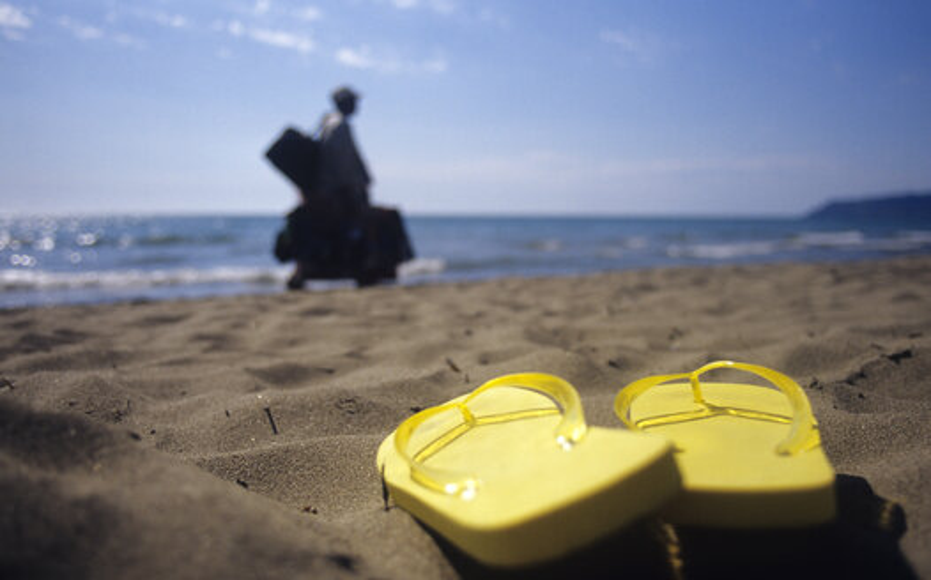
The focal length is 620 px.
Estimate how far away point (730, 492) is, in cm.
31.9
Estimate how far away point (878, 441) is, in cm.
41.7
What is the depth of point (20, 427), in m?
0.338
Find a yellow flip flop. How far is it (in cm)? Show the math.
Location: (523, 473)
Opposite edges: (377, 462), (678, 480)
Span in pixels = sqrt((678 - 377)^2 + (480 - 462)^2) = 302 px
Actual span: about 15.9 cm
Depth = focal length * actual span / span in pixels = 620 * 15.9 / 302 = 32.6 cm
